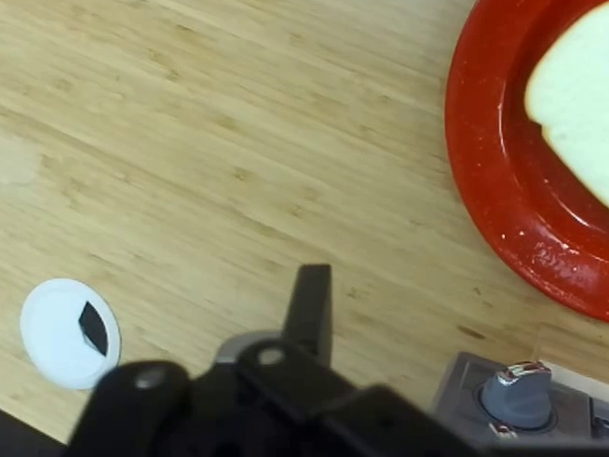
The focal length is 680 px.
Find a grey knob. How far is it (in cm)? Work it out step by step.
Location: (512, 397)
Endpoints: (480, 396), (548, 396)
Span in the image = 548 - 480 = 68 px
Physical span ≈ 3.5 cm
Depth = focal length · physical span / span in the image = 680 · 3.5 / 68 = 35.0 cm
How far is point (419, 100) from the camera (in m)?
0.442
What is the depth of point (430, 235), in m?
0.457
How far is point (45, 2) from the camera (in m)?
0.504
